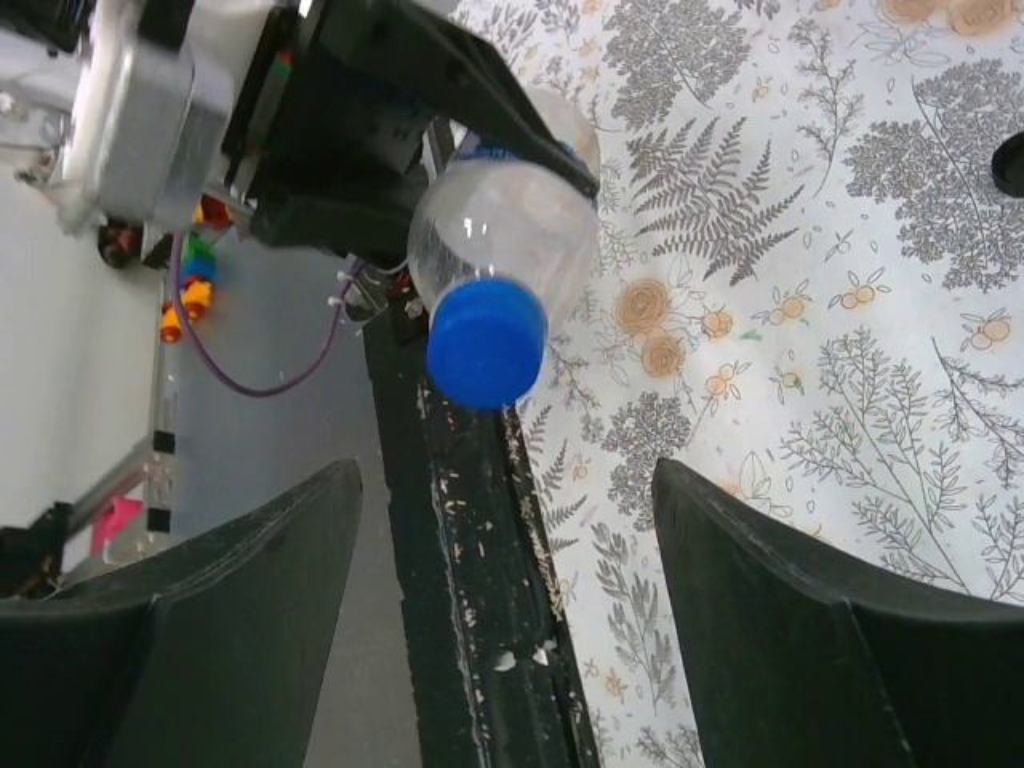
| the blue cap range from camera | 15.3 centimeters |
| the blue cap est. width | 2.8 centimeters |
